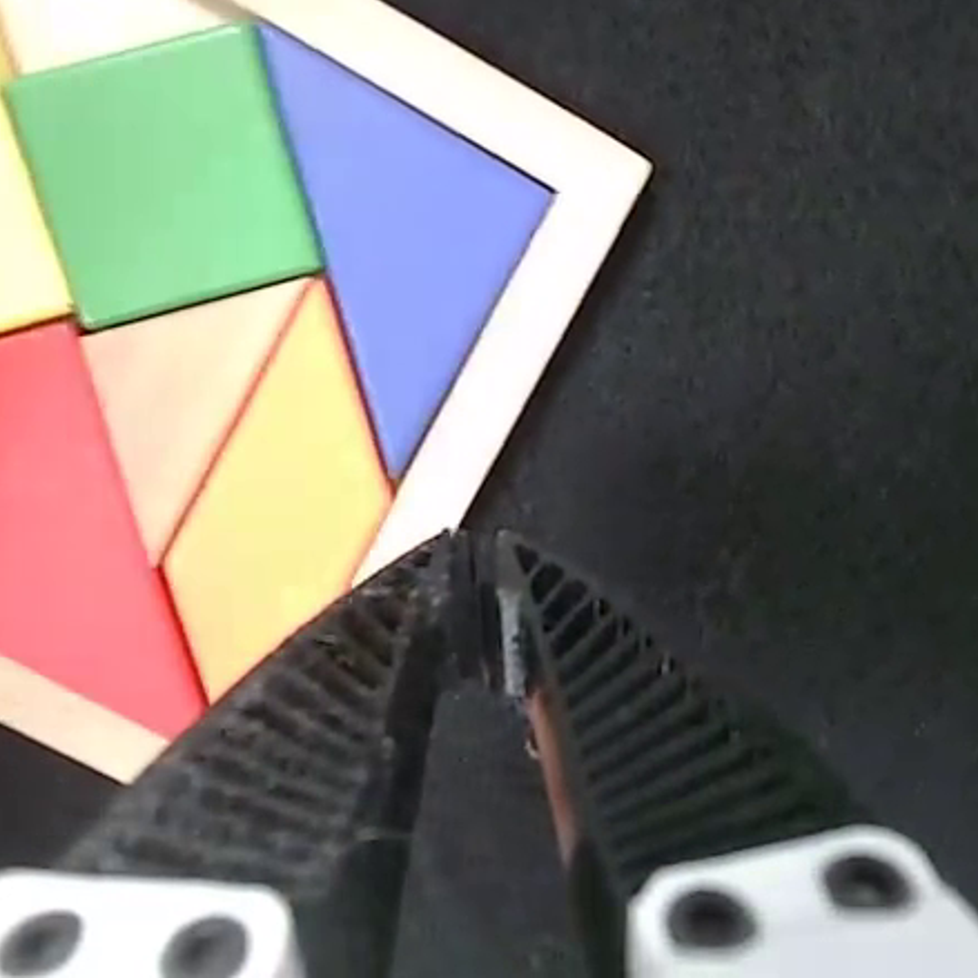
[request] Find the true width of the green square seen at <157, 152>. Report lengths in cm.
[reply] Roughly 3.8 centimeters
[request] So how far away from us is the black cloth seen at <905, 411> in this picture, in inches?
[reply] Roughly 6.5 inches
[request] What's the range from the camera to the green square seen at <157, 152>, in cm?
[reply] Roughly 15.4 centimeters
